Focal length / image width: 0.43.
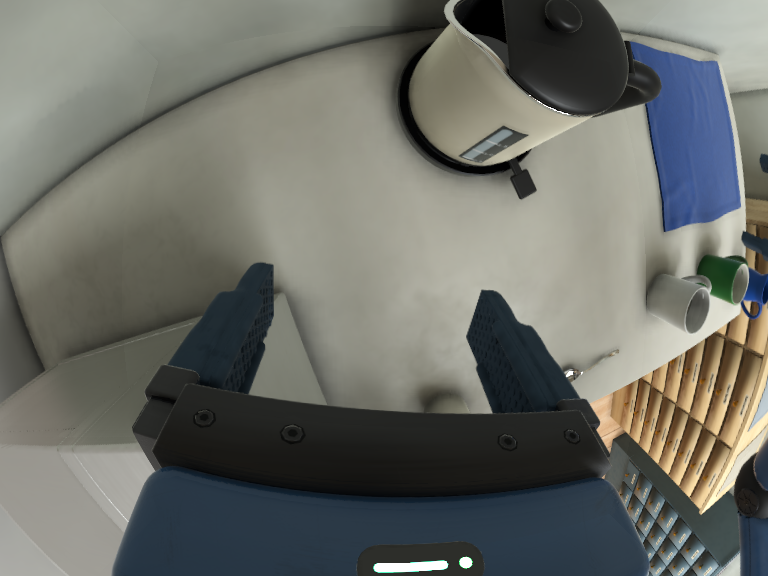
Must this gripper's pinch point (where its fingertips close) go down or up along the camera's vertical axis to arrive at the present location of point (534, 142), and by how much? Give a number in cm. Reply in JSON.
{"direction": "up", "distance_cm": 13.0}

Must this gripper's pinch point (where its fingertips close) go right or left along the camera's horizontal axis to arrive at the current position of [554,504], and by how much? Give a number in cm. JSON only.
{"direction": "right", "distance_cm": 3.5}

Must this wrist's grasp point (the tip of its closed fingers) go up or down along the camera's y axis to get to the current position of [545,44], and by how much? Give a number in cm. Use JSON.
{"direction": "up", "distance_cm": 15.4}

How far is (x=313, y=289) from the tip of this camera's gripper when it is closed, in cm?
26.7

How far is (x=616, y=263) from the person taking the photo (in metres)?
0.425

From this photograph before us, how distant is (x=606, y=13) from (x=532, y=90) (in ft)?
0.352

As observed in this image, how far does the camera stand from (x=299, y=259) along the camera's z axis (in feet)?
1.299

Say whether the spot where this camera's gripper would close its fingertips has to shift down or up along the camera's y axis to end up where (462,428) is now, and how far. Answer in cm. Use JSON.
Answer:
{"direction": "down", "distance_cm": 2.2}

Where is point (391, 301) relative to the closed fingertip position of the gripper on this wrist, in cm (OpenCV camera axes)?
(1.3, 1.0, 26.4)

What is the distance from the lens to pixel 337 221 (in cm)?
38.7

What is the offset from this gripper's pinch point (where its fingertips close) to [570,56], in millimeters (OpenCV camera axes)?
(119, -151, -4)

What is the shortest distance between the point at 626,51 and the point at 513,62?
10.6 centimetres

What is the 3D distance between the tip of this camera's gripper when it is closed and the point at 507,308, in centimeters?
5.9

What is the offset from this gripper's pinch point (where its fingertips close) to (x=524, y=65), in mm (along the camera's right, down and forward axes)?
(86, -138, 1)

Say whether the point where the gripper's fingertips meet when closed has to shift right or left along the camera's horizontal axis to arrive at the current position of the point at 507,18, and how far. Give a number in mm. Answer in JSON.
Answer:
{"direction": "right", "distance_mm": 79}

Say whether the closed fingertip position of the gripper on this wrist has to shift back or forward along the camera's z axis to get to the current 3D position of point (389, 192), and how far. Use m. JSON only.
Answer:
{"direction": "forward", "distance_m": 0.229}

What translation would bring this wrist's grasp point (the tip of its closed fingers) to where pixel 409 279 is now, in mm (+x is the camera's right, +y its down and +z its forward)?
(35, -17, 258)

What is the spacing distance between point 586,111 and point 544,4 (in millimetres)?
76

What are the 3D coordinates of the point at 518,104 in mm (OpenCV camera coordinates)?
(88, -120, 183)

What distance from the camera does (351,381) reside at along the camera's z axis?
443 millimetres
